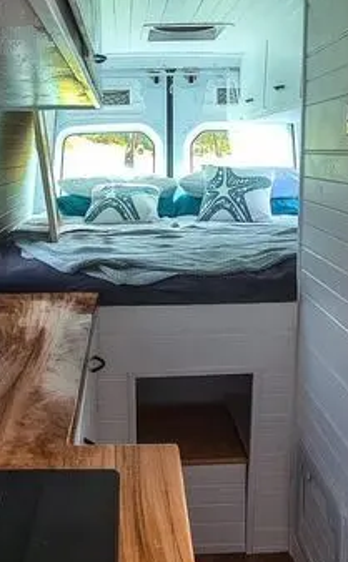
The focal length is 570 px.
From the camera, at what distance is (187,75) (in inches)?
182

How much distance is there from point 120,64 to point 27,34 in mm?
3759

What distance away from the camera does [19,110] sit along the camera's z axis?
10.3 feet

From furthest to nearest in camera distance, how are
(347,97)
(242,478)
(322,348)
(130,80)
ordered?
(130,80) > (242,478) > (322,348) > (347,97)

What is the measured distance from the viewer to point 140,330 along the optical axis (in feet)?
7.38

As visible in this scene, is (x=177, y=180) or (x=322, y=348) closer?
(x=322, y=348)

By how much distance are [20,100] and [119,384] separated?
50.2 inches

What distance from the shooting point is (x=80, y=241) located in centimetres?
294

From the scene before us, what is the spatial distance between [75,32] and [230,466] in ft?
6.00

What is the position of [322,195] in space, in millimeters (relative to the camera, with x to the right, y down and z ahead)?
(492, -295, 1890)

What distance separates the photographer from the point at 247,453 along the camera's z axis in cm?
245

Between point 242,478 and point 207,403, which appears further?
point 207,403

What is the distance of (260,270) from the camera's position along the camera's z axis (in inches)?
90.3

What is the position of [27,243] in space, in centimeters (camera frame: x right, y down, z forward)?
(-74, -20, 285)

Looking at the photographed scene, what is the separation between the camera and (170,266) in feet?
7.56

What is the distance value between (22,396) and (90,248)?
1.45m

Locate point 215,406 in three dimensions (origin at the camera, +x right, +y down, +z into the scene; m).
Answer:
(0.19, 0.57, 2.89)

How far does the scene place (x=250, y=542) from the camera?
247 centimetres

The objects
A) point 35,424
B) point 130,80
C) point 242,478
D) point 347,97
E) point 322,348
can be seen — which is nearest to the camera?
point 35,424

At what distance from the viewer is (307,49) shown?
1.95 m

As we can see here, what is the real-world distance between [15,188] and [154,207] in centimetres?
96

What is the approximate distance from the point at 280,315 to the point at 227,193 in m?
1.77

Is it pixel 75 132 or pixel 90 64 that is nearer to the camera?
pixel 90 64
